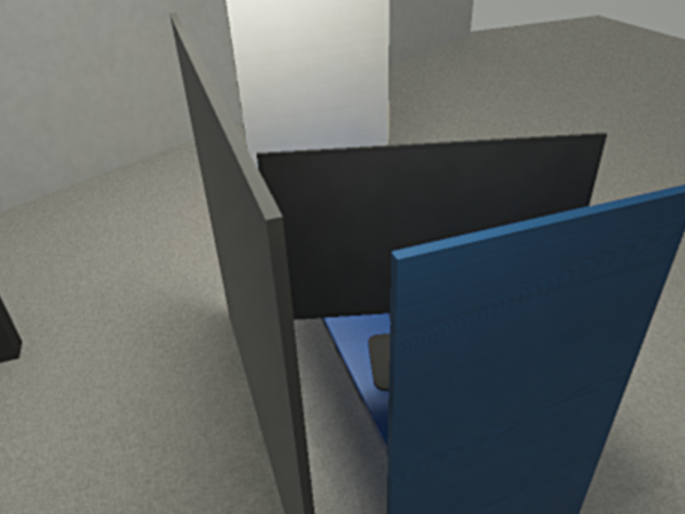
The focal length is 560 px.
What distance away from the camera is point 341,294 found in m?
1.118

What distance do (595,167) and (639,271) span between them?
197 millimetres

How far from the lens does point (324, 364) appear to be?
2.082m

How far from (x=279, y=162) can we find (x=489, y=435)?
0.651 meters

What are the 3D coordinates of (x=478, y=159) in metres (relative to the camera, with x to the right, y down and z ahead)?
(0.237, -0.169, 0.967)

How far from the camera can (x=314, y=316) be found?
114.7 centimetres

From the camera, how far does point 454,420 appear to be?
39.79 inches

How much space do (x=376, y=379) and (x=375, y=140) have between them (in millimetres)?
1150

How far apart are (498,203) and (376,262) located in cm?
25.1

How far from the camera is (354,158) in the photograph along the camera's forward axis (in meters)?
0.951

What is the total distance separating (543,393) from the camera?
3.482ft

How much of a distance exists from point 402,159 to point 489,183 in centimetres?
16.7

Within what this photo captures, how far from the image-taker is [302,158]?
94.5 centimetres

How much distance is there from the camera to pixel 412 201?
1007mm

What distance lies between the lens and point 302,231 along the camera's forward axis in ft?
3.372

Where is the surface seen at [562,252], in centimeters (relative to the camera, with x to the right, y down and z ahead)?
(34.1, -0.7, 86.3)

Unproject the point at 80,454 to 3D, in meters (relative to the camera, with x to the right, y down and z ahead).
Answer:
(-0.841, 0.635, 1.793)

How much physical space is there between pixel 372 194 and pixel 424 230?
12.8 cm
